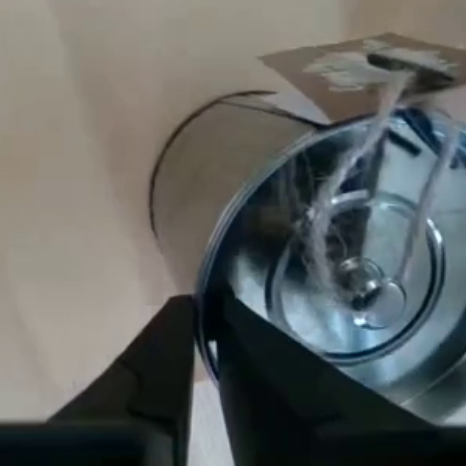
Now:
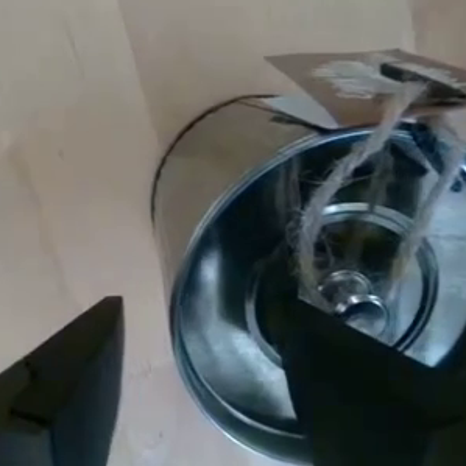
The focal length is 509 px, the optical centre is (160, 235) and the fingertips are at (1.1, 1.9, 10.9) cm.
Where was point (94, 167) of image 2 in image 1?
[36, 173]
